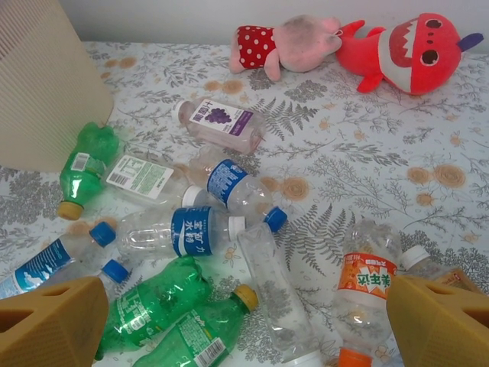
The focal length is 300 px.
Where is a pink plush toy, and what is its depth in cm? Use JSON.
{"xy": [298, 45], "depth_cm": 51.0}
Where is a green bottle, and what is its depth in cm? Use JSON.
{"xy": [148, 309], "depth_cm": 32.1}
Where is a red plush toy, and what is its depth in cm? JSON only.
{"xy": [415, 55], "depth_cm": 44.4}
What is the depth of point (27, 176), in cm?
52.4
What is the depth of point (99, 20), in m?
0.730
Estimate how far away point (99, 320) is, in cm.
9.1
